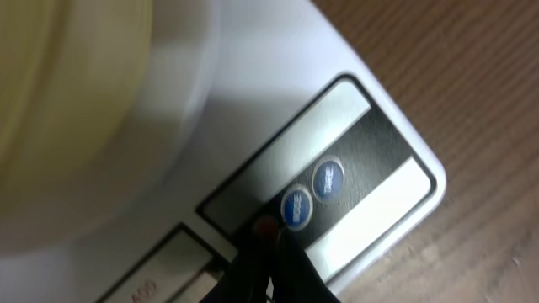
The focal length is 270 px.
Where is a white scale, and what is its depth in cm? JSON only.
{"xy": [300, 108], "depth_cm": 8.7}
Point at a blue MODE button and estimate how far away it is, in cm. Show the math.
Location: (296, 203)
Opposite edges: (297, 185), (297, 230)
Size in pixels = 230 - 185 = 45 px
Real size ≈ 1.6 cm
Distance = focal length · real size / size in pixels = 270 · 1.6 / 45 = 9.6 cm
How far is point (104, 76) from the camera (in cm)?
7.5
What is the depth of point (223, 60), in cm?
8.2
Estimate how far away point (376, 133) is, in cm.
9.1
